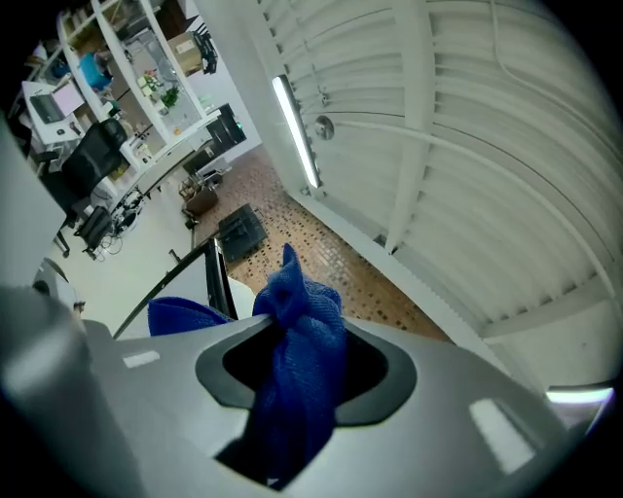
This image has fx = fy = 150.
Which is nearest the camera out of the cloth at pixel (293, 360) and the spot at (333, 209)?
Answer:
the cloth at pixel (293, 360)
Tell me the distance from the viewpoint to the spot at (370, 124). Measure in metres. A rough figure will do.
Answer:
1.01 meters
what's the real distance the spot at (370, 124) to the spot at (440, 295)
Measure in metres. A rough figure will do.
Answer:
1.76 meters
